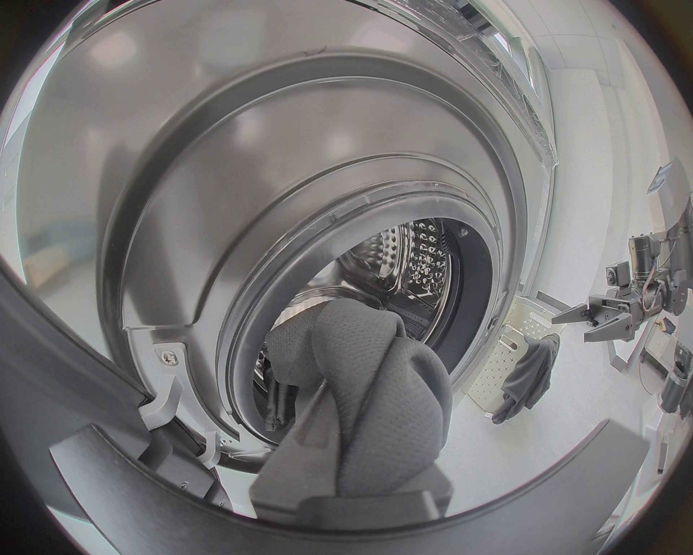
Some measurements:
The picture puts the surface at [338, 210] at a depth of 3.4 inches.
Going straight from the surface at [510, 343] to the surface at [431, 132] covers 24.8 inches.
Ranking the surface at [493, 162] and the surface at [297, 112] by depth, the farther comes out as the surface at [493, 162].
